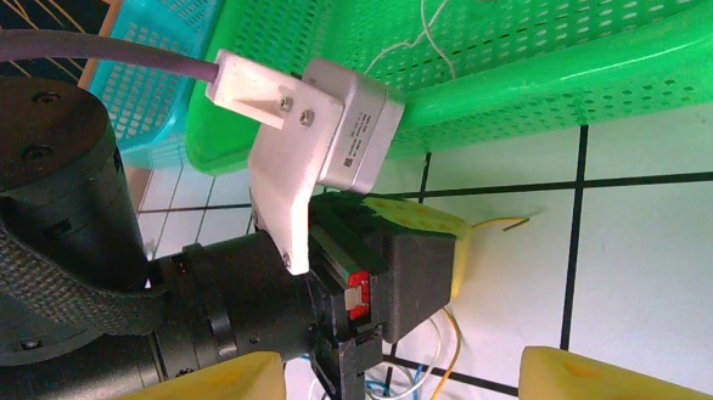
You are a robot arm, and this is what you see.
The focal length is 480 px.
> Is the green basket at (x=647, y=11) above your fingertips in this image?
yes
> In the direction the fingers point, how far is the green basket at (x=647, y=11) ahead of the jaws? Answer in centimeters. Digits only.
17.9
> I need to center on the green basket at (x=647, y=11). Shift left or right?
right
